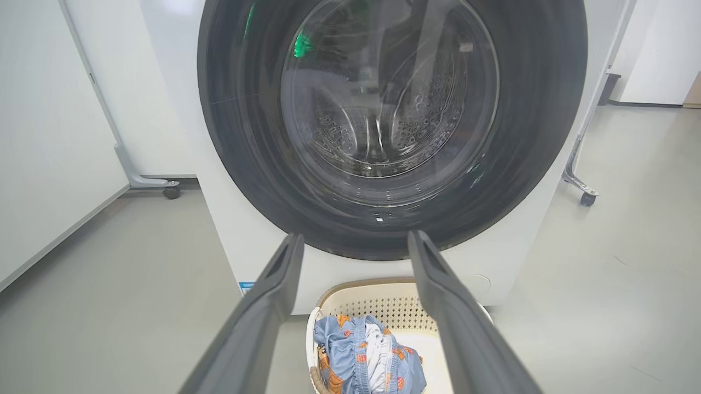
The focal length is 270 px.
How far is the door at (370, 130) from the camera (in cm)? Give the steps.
True span ≈ 46.7 cm
Edges: (208, 130), (568, 130)
Span in pixels = 568 − 208 = 360 px
Depth = focal length × true span ÷ span in pixels = 270 × 46.7 ÷ 360 = 35.0 cm
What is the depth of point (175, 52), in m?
0.32
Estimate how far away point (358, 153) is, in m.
0.45
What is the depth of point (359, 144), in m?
0.44
